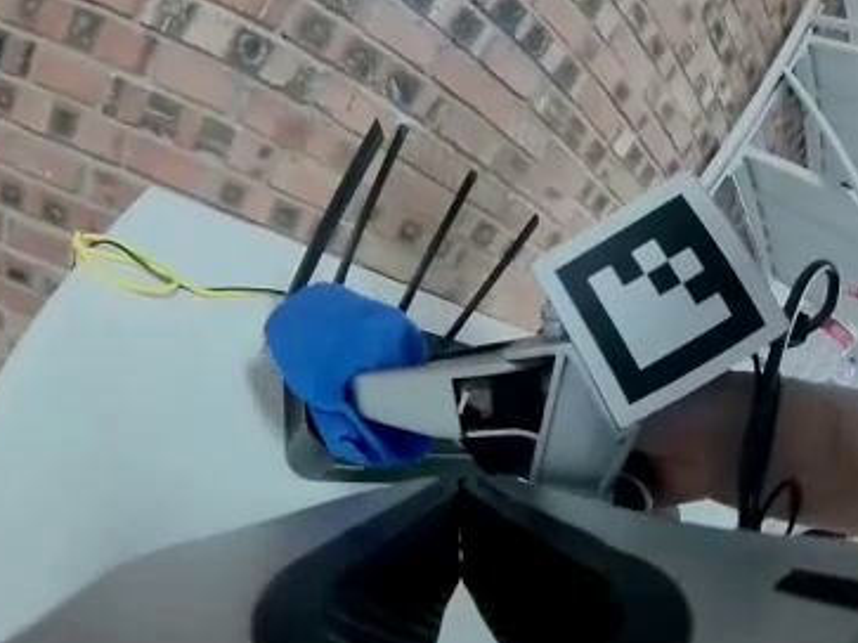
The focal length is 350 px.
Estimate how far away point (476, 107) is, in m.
0.519
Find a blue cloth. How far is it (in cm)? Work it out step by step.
Location: (329, 336)
Endpoints: (308, 407), (421, 335)
Size in pixels = sqrt((421 - 308)**2 + (407 - 335)**2) = 134 px
True size ~ 7.7 cm
Distance = focal length * true size / size in pixels = 350 * 7.7 / 134 = 20.1 cm
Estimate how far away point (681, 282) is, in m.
0.104
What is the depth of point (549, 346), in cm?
12.0
